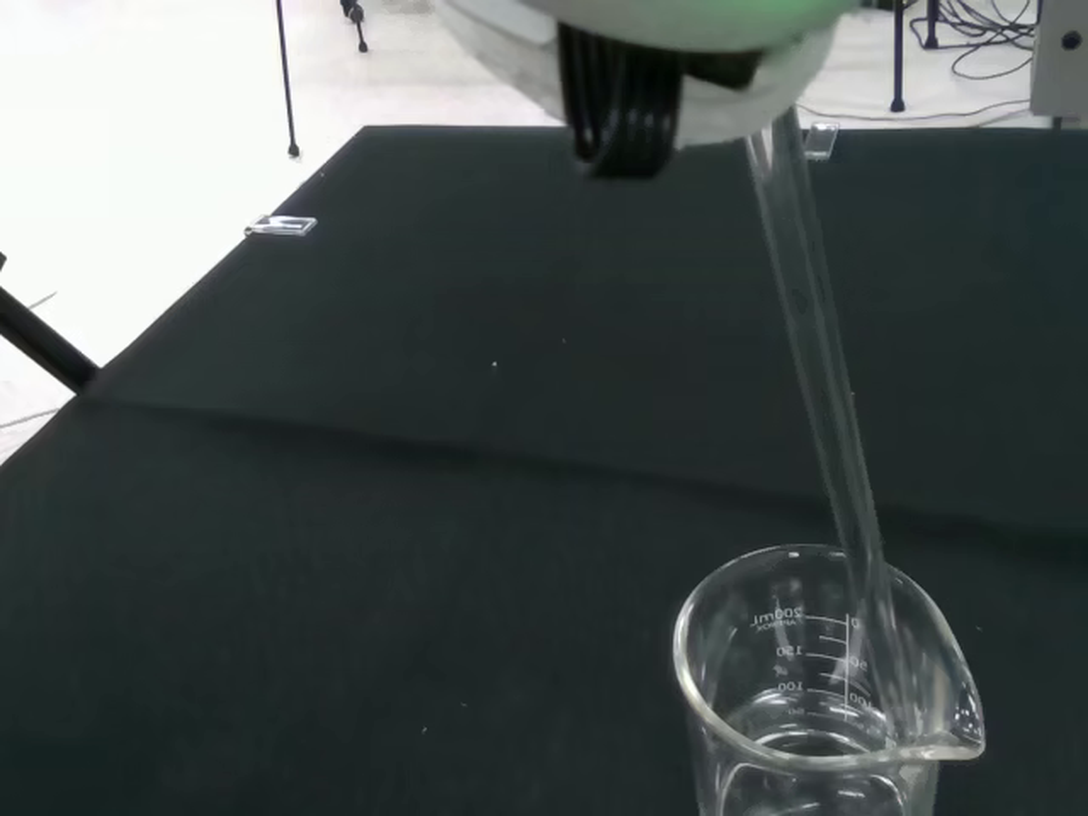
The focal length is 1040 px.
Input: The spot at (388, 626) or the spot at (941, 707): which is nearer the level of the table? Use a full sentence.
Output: The one that's lower is the spot at (388, 626).
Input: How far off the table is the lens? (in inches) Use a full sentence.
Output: The lens's height over the table is 12.4 inches.
